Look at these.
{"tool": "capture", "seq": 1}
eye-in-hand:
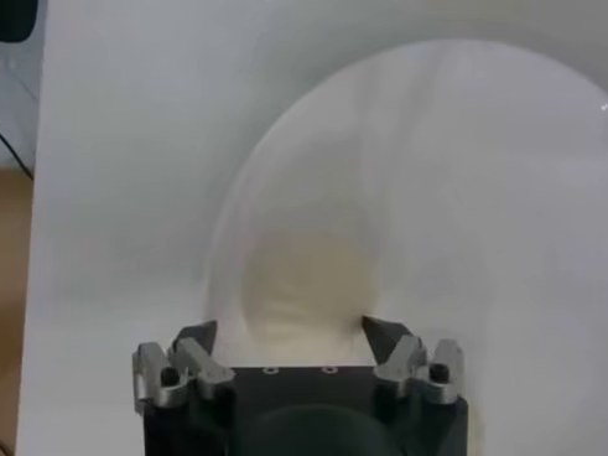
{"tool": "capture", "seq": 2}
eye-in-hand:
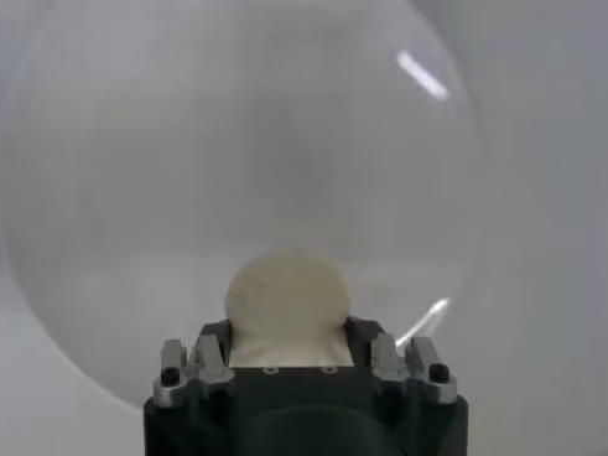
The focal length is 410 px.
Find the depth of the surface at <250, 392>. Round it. 15 centimetres
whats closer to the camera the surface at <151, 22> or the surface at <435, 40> The surface at <151, 22>
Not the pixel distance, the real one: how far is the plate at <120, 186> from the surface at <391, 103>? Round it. 19 centimetres
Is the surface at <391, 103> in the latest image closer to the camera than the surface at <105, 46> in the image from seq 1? No
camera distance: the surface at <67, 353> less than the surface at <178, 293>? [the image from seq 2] Yes
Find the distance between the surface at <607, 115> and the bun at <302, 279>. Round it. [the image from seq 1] 21 centimetres
